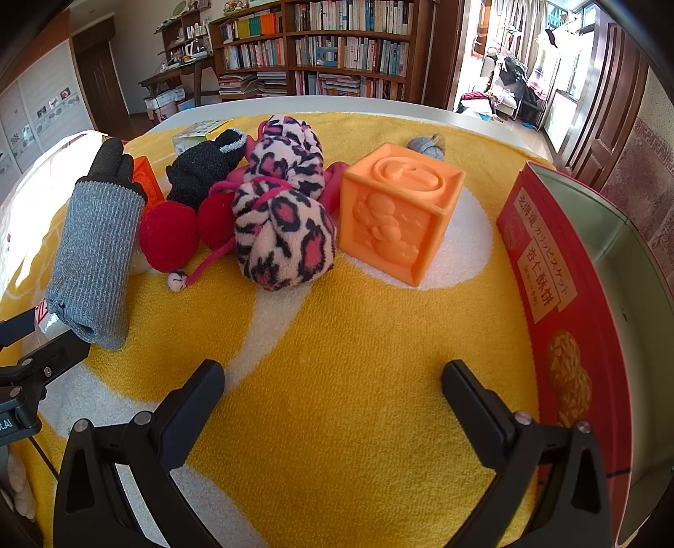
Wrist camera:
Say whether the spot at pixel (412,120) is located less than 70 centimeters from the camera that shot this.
yes
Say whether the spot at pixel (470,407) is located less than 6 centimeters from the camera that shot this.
no
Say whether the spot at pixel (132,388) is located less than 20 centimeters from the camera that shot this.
yes
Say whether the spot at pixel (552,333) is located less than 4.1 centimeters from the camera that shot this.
no
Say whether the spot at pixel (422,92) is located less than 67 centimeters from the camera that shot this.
no
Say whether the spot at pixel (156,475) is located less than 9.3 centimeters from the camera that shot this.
yes
